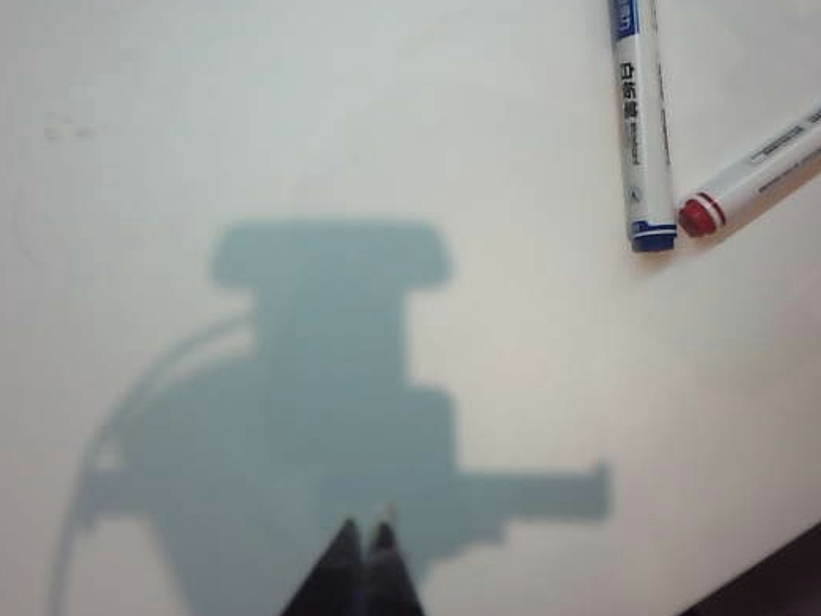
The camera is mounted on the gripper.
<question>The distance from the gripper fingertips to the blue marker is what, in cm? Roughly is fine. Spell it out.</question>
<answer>Twenty-two centimetres</answer>
